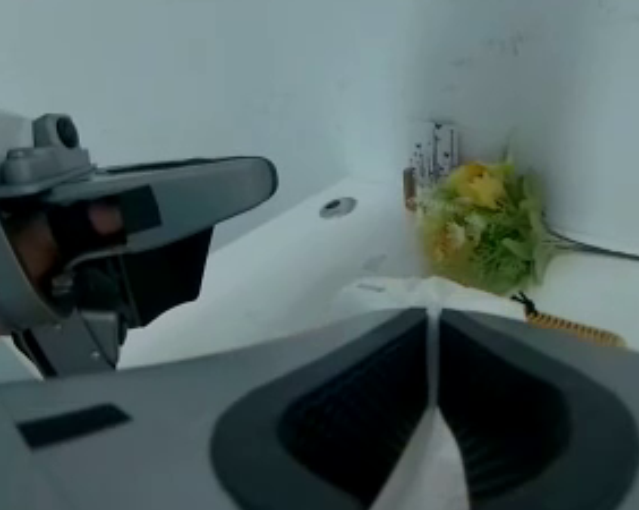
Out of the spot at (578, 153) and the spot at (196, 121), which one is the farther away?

the spot at (196, 121)

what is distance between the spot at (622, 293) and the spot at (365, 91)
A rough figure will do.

around 0.45 meters

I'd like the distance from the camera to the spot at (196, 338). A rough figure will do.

around 0.45 meters

